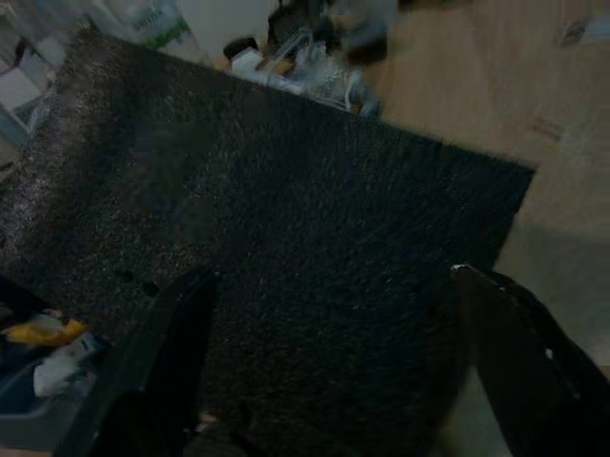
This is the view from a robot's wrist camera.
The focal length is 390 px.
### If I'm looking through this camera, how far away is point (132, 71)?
18.7 cm

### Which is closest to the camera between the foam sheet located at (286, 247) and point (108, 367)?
point (108, 367)

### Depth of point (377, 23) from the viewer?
42.0 cm

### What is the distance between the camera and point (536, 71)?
25.8 cm

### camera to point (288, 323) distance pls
13.3 cm

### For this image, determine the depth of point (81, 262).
16.8 cm

